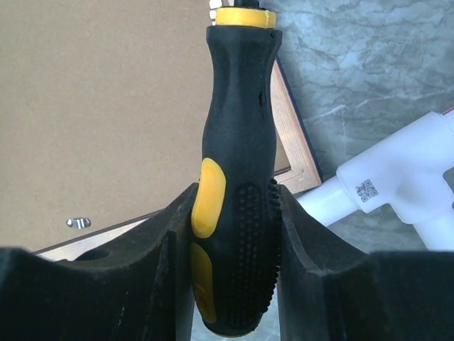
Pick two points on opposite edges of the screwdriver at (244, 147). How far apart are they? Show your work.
Real span ≈ 2.2 cm
Endpoints: (203, 146), (275, 148)
Apparent span = sqrt((275 - 203)^2 + (148 - 146)^2) = 72 px
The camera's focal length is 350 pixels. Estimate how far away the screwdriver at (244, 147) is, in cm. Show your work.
Distance = focal length * real span / apparent span = 350 * 2.2 / 72 = 10.7 cm
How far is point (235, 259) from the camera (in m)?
0.104
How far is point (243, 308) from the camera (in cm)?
10.9
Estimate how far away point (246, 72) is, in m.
0.098
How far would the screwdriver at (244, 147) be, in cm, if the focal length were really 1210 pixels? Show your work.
Distance = focal length * real span / apparent span = 1210 * 2.2 / 72 = 37.0 cm
